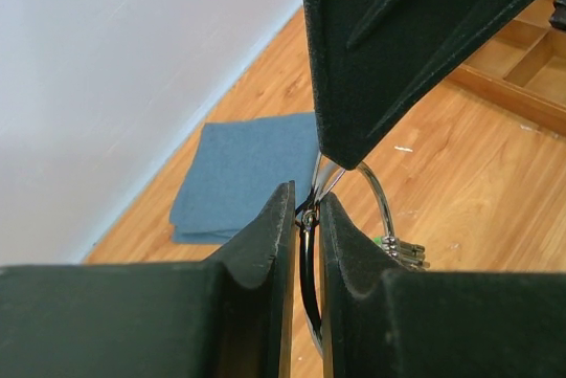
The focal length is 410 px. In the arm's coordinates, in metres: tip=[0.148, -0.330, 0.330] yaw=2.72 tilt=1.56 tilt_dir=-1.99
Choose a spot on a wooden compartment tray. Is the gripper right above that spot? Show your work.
Wooden compartment tray: at (560, 80)
Where the gripper would land: (476, 366)
Error right in the image ≈ 0.162 m
Error up in the image ≈ 0.280 m
Image right, in the arm's axes = (cos(yaw), sin(yaw)) = (cos(2.72), sin(2.72)) = (-0.912, 0.409)
Image up, in the arm's axes = (-sin(yaw), cos(yaw)) = (-0.409, -0.912)
Move = error right * image right + error up * image up = 0.162 * (-0.912, 0.409) + 0.280 * (-0.409, -0.912) = (-0.262, -0.189) m
New position = tip + move = (0.148, -0.330) + (-0.262, -0.189) = (-0.114, -0.519) m
Distance to move = sqrt((-0.262)^2 + (-0.189)^2) = 0.323 m
Lined up (within 0.02 m)? 0.323 >= 0.02, so no
